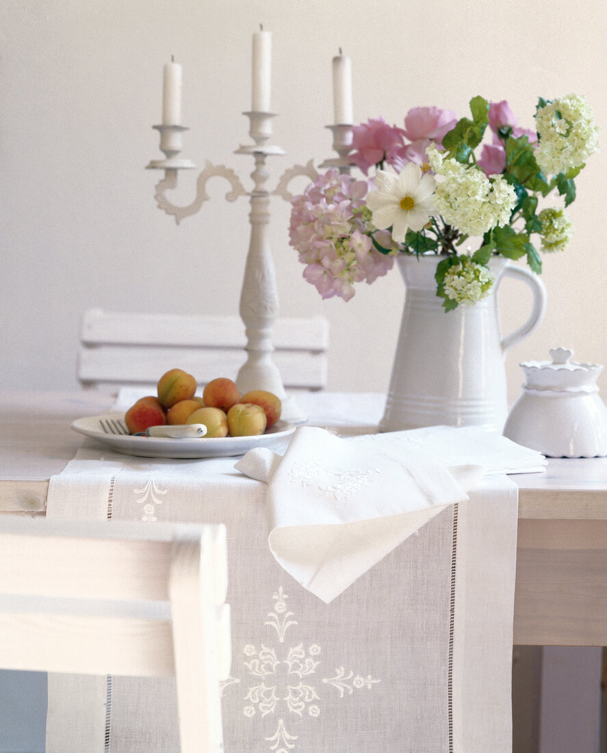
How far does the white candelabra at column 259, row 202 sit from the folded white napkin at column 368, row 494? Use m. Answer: About 0.52 m.
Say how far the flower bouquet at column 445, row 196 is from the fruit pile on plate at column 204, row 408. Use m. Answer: Roughly 0.34 m in a straight line.
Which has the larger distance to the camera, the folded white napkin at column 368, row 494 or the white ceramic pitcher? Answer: The white ceramic pitcher.
